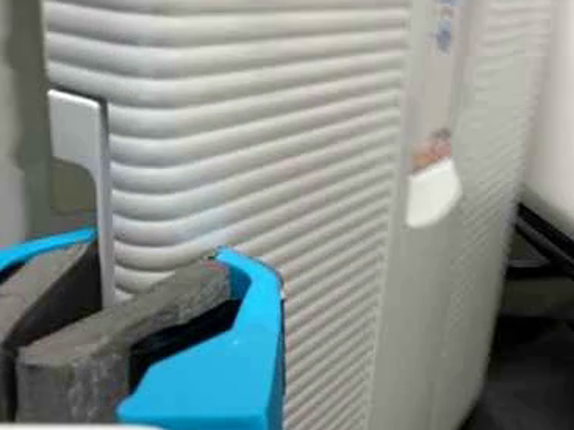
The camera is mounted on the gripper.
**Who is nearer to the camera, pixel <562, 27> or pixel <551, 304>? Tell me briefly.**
Comparing pixel <562, 27> and pixel <551, 304>, the smaller distance from the camera belongs to pixel <562, 27>.

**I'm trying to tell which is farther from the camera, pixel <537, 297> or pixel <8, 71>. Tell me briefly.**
Between pixel <537, 297> and pixel <8, 71>, the greater distance from the camera belongs to pixel <537, 297>.

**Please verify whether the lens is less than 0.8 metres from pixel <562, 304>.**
yes

